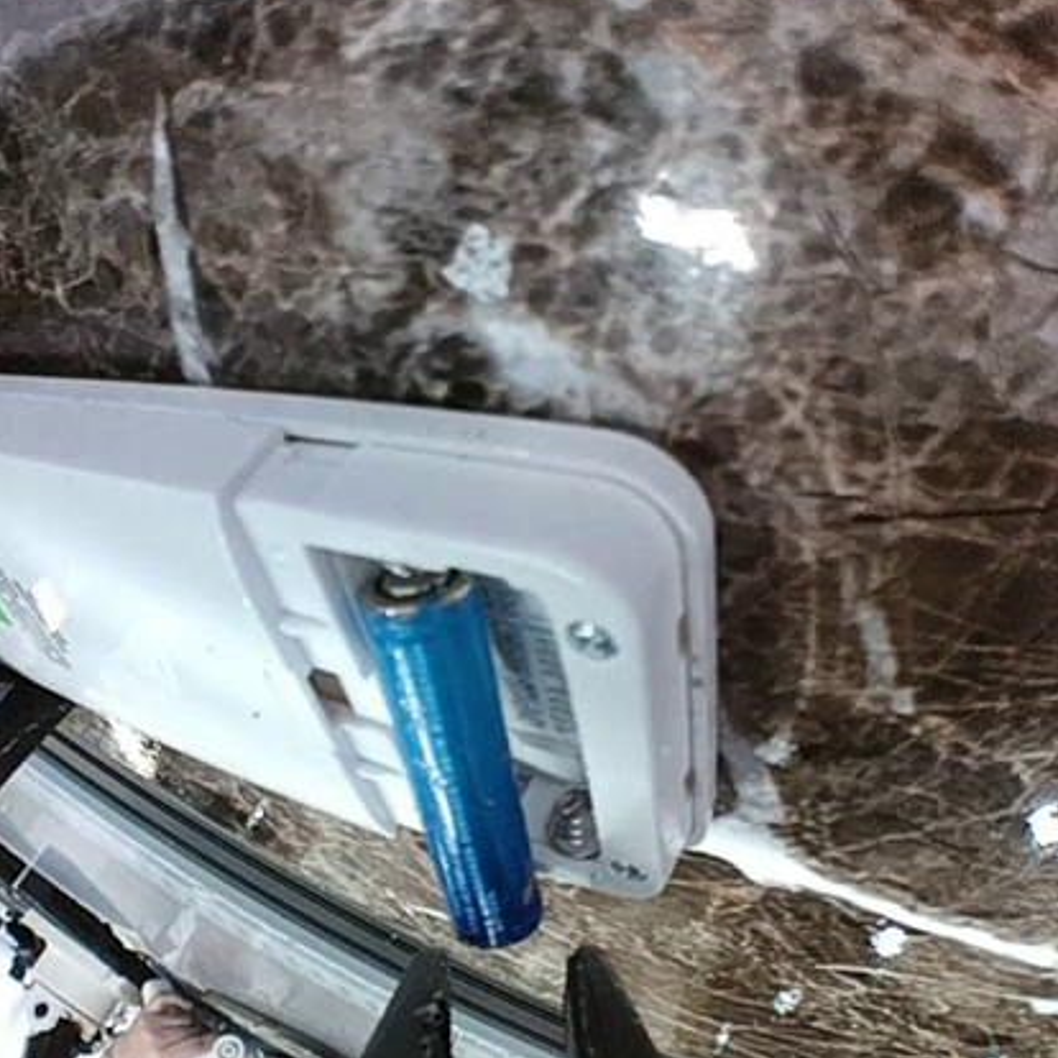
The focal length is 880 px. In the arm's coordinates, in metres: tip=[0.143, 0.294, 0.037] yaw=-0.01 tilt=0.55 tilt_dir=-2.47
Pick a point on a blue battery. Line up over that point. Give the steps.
Blue battery: pixel (422, 614)
Going straight down, the gripper lands at: (591, 816)
Gap right in the picture ≈ -0.012 m
Gap up in the picture ≈ 0.050 m
Picture right, in the arm's axes = (cos(yaw), sin(yaw)) = (cos(-0.01), sin(-0.01)) = (1.000, -0.010)
Picture up, in the arm's axes = (-sin(yaw), cos(yaw)) = (0.010, 1.000)
Move = gap right × picture right + gap up × picture up = -0.012 × (1.000, -0.010) + 0.050 × (0.010, 1.000) = (-0.011, 0.050) m
Goal = tip + move = (0.143, 0.294) + (-0.011, 0.050) = (0.132, 0.344) m
Distance to move = √((-0.011)² + 0.050²) = 0.051 m
Lined up already (within 0.02 m)? 0.051 ≥ 0.02, so no
